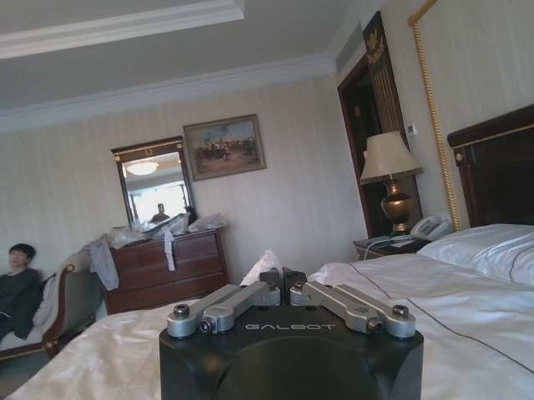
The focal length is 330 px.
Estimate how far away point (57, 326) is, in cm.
270.0
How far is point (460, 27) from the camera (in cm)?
172.4
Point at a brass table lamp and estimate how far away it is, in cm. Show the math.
Position in the image: (390, 162)
Edges: (368, 138), (410, 207)
Size in pixels = √((410 − 368)² + (207 − 138)²) = 81 px
True size ≈ 57.9 cm
Distance = focal length × true size / size in pixels = 330 × 57.9 / 81 = 235.9 cm
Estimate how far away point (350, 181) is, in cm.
367.7
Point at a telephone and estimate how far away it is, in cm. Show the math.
Position in the image: (435, 227)
Edges: (410, 235), (450, 222)
Size in pixels = √((450 − 410)² + (235 − 222)²) = 42 px
True size ≈ 24.7 cm
Distance = focal length × true size / size in pixels = 330 × 24.7 / 42 = 194.1 cm
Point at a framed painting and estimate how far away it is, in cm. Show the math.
Position in the image: (223, 147)
Edges: (188, 153), (261, 140)
Size in pixels = √((261 − 188)² + (153 − 140)²) = 74 px
True size ≈ 80.1 cm
Distance = focal length × true size / size in pixels = 330 × 80.1 / 74 = 357.2 cm
